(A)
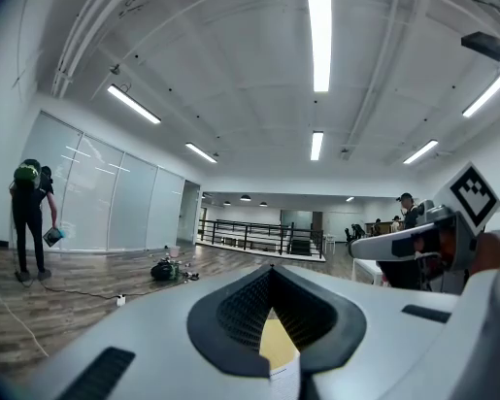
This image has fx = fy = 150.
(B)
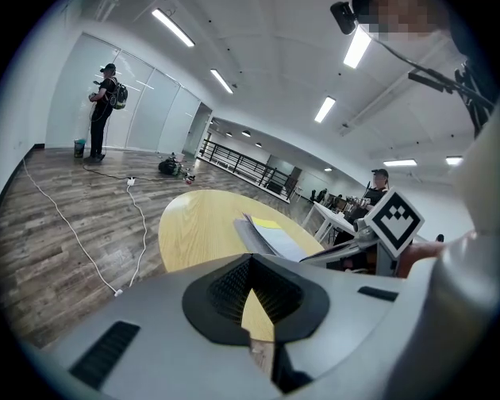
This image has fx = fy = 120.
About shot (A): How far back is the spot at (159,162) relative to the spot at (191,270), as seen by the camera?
Approximately 1.18 m.
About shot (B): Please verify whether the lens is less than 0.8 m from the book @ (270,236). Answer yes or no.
Yes
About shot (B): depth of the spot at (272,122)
4.24 m.
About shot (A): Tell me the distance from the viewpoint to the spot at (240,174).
Close to 5.48 m.
